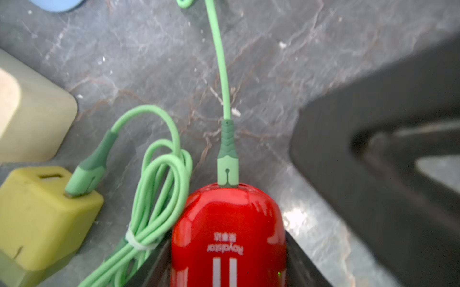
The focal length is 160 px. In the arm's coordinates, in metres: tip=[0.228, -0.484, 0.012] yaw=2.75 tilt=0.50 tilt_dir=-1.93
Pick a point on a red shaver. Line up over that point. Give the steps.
Red shaver: at (228, 224)
Going straight down, the gripper lands at: (228, 236)
Offset right in the picture ≈ 0.000 m
Offset up in the picture ≈ 0.018 m
Picture right, in the arm's axes = (cos(yaw), sin(yaw)) = (cos(2.75), sin(2.75)) = (-0.924, 0.382)
Picture up, in the arm's axes = (-sin(yaw), cos(yaw)) = (-0.382, -0.924)
Move = offset right × picture right + offset up × picture up = 0.000 × (-0.924, 0.382) + 0.018 × (-0.382, -0.924) = (-0.007, -0.017) m
Goal = tip + move = (0.228, -0.484) + (-0.007, -0.017) = (0.221, -0.501) m
Distance to move = √((-0.007)² + (-0.017)²) = 0.018 m
Lined up before moving (within 0.02 m)? 0.018 < 0.02, so yes
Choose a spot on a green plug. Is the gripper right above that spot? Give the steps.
Green plug: at (228, 164)
Going straight down, the gripper lands at: (228, 236)
Offset right in the picture ≈ 0.000 m
Offset up in the picture ≈ 0.041 m
Picture right, in the arm's axes = (cos(yaw), sin(yaw)) = (cos(2.75), sin(2.75)) = (-0.924, 0.382)
Picture up, in the arm's axes = (-sin(yaw), cos(yaw)) = (-0.382, -0.924)
Move = offset right × picture right + offset up × picture up = 0.000 × (-0.924, 0.382) + 0.041 × (-0.382, -0.924) = (-0.016, -0.038) m
Goal = tip + move = (0.228, -0.484) + (-0.016, -0.038) = (0.212, -0.522) m
Distance to move = √((-0.016)² + (-0.038)²) = 0.041 m
Lined up (within 0.02 m)? 0.041 ≥ 0.02, so no
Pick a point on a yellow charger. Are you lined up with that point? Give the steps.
Yellow charger: at (44, 213)
Going straight down, the gripper lands at: (228, 236)
Offset right in the picture ≈ -0.091 m
Offset up in the picture ≈ 0.019 m
Picture right, in the arm's axes = (cos(yaw), sin(yaw)) = (cos(2.75), sin(2.75)) = (-0.924, 0.382)
Picture up, in the arm's axes = (-sin(yaw), cos(yaw)) = (-0.382, -0.924)
Move = offset right × picture right + offset up × picture up = -0.091 × (-0.924, 0.382) + 0.019 × (-0.382, -0.924) = (0.077, -0.052) m
Goal = tip + move = (0.228, -0.484) + (0.077, -0.052) = (0.305, -0.536) m
Distance to move = √(0.077² + (-0.052)²) = 0.093 m
Lined up (within 0.02 m)? 0.093 ≥ 0.02, so no
